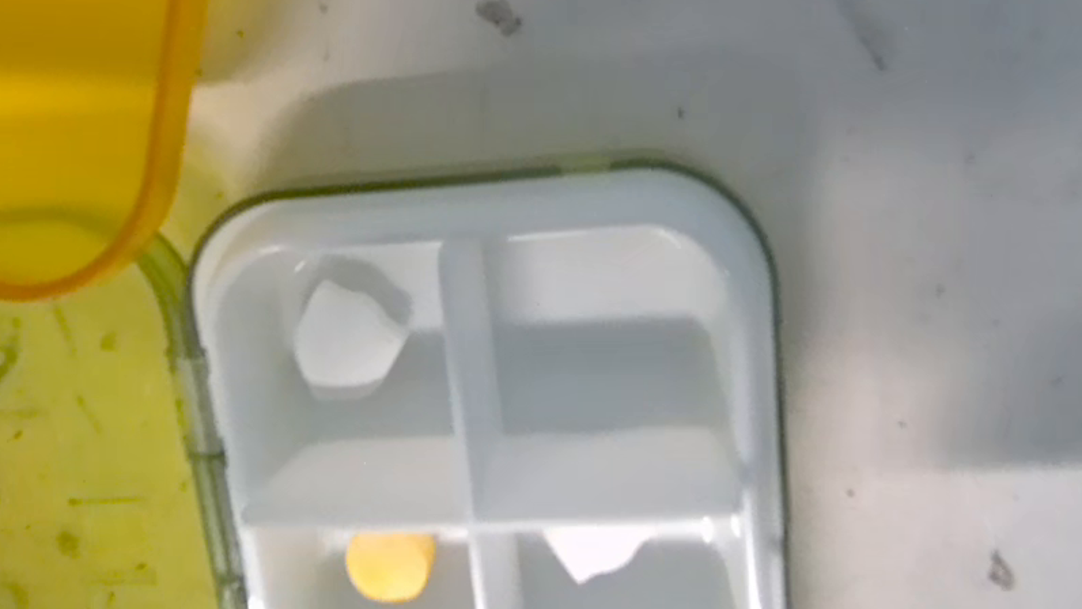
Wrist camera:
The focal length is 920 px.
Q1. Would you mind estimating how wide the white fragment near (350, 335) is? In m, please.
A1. About 0.014 m.

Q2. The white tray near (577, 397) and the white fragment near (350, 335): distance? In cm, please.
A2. approx 3.1 cm

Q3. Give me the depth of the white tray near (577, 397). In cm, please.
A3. Depth: 12.2 cm.

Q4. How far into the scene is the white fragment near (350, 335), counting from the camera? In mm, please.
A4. I'd say 124 mm.

